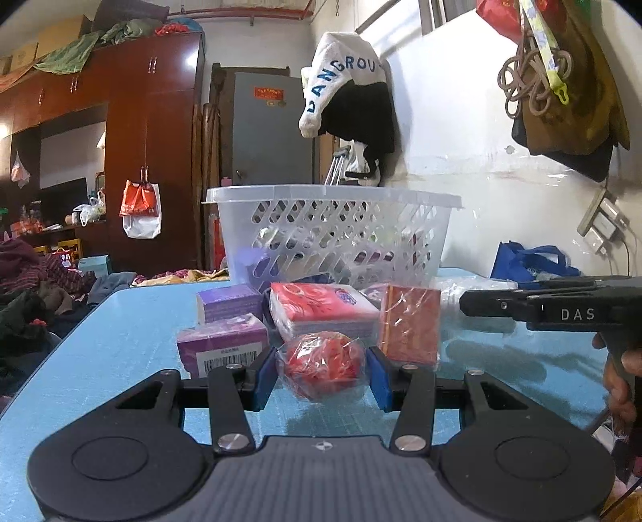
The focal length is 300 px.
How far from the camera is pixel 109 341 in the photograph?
9.00 inches

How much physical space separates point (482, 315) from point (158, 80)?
263.9cm

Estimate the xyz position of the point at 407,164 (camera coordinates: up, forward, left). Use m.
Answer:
(0.549, 1.251, -0.392)

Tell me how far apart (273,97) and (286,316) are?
2.755 m

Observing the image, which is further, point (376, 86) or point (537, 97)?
point (376, 86)

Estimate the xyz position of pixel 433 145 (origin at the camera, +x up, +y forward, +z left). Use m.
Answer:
(0.561, 1.048, -0.452)

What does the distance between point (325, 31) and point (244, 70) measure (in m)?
0.866

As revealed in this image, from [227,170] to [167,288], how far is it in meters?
2.393

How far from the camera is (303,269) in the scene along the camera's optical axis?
29.8 cm

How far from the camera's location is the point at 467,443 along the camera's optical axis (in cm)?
5.5

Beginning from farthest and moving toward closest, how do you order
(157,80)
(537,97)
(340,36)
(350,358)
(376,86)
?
1. (157,80)
2. (376,86)
3. (340,36)
4. (537,97)
5. (350,358)

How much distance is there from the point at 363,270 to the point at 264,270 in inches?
4.01

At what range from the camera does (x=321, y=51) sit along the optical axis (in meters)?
1.052

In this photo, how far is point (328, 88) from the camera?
1058 millimetres

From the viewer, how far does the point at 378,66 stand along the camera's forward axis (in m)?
1.242

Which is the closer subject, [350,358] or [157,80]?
[350,358]

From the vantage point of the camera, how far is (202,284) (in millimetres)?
395

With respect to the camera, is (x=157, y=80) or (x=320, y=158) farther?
(x=320, y=158)

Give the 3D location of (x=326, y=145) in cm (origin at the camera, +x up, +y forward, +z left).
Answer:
(125.2, 249.5, -5.1)

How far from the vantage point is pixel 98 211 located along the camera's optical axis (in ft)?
6.249

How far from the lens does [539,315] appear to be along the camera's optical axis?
0.130m

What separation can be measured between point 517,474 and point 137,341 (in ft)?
0.931

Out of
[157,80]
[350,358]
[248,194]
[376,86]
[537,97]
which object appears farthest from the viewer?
[157,80]
